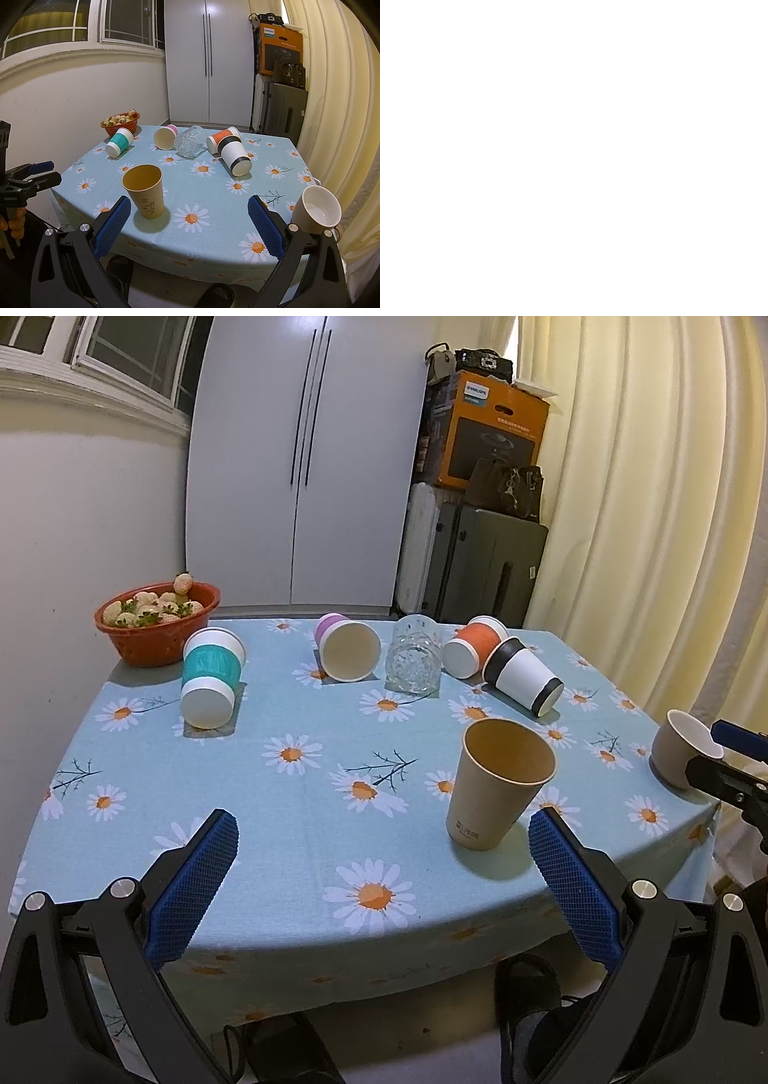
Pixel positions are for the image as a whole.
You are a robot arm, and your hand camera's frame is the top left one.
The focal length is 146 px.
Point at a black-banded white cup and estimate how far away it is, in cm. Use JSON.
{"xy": [235, 154], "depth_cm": 34.0}
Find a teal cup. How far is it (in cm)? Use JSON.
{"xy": [119, 142], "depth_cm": 43.9}
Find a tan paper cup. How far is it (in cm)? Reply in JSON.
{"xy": [146, 190], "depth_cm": 20.7}
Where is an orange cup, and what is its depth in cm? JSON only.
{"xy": [220, 139], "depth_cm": 41.4}
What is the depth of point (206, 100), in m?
1.61
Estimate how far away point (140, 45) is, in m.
0.98
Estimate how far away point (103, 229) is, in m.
0.07
